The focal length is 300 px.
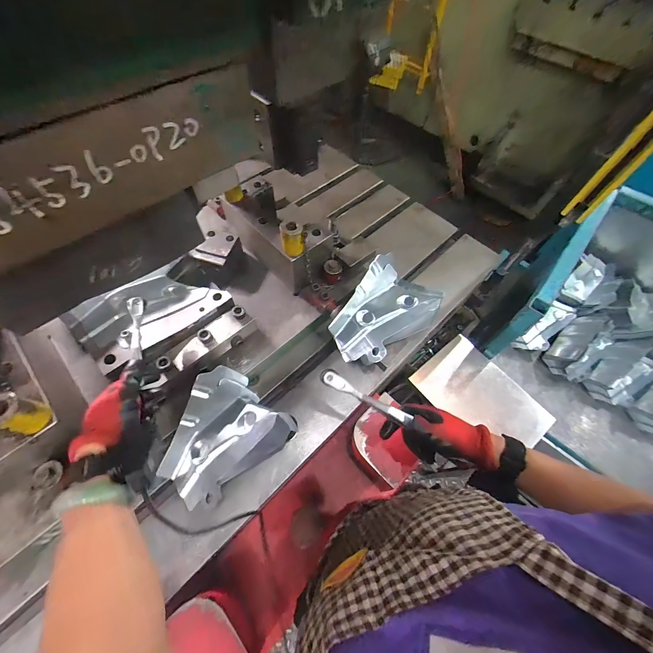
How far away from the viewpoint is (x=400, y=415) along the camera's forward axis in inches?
16.93

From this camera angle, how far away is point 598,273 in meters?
1.139

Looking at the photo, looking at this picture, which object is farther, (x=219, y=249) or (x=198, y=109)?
(x=219, y=249)

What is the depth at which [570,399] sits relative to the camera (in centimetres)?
101.9

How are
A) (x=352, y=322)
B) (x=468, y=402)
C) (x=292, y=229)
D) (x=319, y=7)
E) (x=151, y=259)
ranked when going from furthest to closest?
(x=468, y=402) → (x=352, y=322) → (x=292, y=229) → (x=151, y=259) → (x=319, y=7)

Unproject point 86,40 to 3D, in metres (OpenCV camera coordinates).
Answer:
(-0.161, -0.192, 0.201)

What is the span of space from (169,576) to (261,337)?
1.299ft

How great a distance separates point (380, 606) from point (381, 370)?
432 mm

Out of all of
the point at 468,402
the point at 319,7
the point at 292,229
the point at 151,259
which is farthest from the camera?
the point at 468,402

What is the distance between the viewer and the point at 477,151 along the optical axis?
231.5cm

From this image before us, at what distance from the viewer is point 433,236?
2.970 ft

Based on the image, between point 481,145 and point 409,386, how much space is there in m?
2.308

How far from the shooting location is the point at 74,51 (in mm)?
201

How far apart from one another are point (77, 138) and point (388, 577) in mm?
400

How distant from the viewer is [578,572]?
0.176 m

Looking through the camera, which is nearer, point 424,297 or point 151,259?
point 151,259

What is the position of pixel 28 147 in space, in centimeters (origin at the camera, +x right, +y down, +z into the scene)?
(-20.8, -12.5, 20.9)

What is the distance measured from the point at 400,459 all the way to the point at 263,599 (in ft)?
1.018

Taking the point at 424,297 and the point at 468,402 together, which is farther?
the point at 468,402

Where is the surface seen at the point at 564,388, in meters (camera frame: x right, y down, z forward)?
(0.828, 0.216, 1.041)

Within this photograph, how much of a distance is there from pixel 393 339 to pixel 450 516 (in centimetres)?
38.2

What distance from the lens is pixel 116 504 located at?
0.304 m

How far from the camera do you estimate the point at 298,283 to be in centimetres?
64.1
